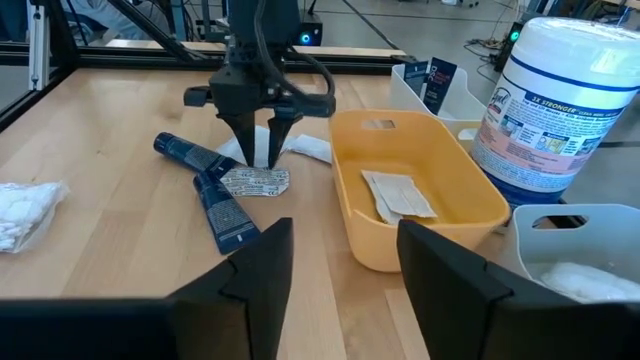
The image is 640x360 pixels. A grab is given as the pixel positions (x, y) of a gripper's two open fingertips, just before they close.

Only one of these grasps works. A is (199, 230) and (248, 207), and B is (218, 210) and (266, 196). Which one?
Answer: A

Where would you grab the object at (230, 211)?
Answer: [[194, 222], [242, 199]]

